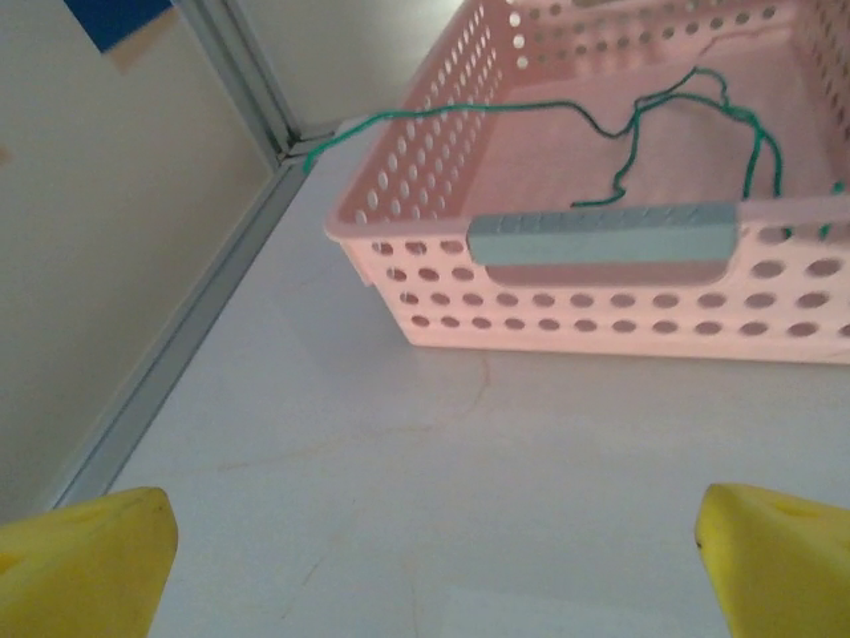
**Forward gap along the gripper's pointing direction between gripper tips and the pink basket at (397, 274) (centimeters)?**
roughly 13.9 cm

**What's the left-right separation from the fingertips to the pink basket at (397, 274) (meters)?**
left by 0.015 m

